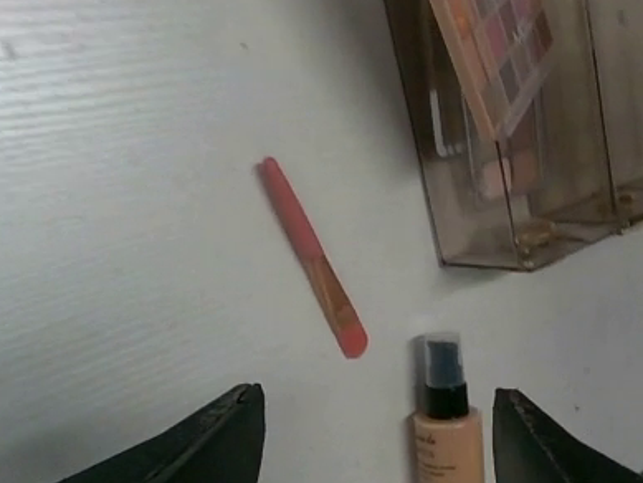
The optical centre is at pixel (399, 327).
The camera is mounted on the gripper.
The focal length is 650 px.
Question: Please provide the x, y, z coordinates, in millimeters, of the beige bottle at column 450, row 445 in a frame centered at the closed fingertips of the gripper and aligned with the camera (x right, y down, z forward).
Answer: (32, 44, 187)

